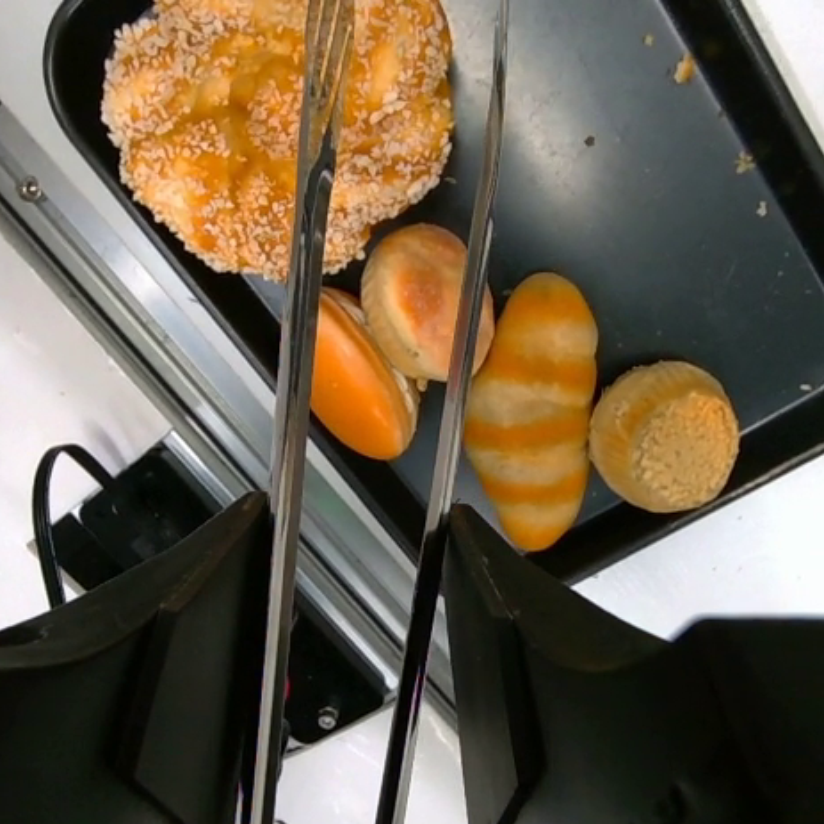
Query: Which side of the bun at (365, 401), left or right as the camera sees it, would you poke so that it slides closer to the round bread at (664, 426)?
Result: left
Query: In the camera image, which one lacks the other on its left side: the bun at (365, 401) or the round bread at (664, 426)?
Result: the bun
